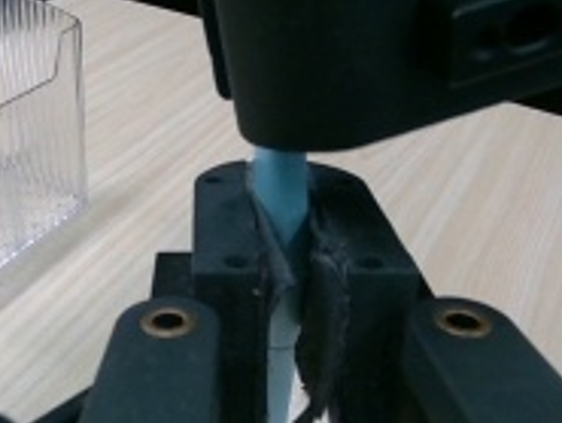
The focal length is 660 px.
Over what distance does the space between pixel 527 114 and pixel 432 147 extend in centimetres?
9.0

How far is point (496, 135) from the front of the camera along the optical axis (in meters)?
0.45

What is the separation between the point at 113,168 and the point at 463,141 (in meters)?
0.22

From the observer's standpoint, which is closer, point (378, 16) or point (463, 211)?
point (378, 16)

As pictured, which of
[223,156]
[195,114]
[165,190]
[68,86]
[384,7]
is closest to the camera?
[384,7]

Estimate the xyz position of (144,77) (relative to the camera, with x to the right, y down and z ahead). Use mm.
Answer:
(-100, -97, 468)

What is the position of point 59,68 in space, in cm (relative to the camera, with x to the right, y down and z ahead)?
(-10.1, -6.5, 28.8)

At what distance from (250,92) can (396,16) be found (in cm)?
1.5

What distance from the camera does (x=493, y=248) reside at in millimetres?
357

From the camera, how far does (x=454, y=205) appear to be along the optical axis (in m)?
0.38

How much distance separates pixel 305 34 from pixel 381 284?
30mm

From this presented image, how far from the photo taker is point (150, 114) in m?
0.43

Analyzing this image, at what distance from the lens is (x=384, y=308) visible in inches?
2.90

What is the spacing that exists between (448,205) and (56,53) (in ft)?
0.75

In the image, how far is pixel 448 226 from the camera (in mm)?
368

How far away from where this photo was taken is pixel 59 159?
0.31m

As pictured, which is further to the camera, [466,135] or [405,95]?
[466,135]

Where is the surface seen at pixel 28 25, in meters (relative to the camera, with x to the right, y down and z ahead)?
(-0.124, -0.091, 0.309)

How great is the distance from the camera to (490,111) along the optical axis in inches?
18.60

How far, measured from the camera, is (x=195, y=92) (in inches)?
17.95

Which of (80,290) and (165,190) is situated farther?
(165,190)

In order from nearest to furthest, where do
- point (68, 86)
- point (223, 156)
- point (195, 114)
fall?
point (68, 86) → point (223, 156) → point (195, 114)

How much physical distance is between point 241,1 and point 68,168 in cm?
28.3
